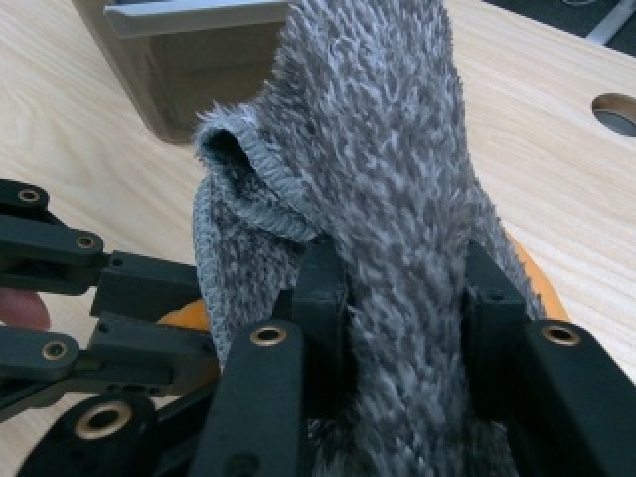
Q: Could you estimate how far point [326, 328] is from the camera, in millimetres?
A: 73 millimetres
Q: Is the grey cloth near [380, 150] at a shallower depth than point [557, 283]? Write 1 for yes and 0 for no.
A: 1
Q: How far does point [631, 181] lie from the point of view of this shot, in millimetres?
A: 270 millimetres
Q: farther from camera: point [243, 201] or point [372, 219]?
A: point [243, 201]
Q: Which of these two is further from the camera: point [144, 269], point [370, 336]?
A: point [144, 269]
